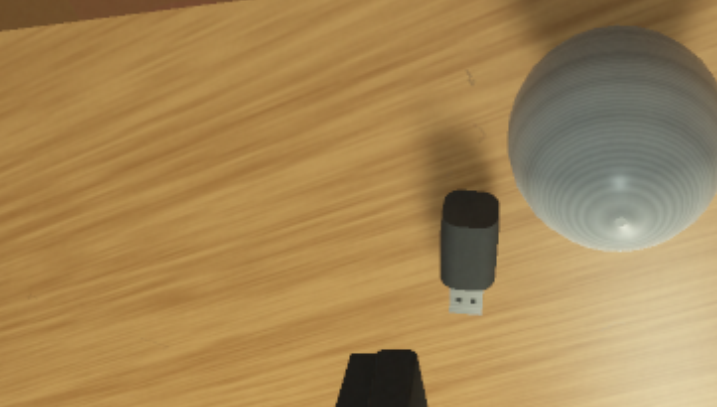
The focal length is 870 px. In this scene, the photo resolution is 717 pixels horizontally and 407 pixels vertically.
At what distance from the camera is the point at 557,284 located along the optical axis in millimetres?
213

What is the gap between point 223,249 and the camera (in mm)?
225

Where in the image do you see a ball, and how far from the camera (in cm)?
(620,137), 13.1 cm

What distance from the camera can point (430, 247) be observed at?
21.1 centimetres

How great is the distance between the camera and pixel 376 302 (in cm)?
23.1

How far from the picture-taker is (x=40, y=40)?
0.187m

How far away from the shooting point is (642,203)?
5.26 inches

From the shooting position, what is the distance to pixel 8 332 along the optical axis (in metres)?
0.269

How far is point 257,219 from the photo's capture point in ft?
0.703

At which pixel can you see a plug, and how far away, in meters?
[469, 249], 0.191 meters
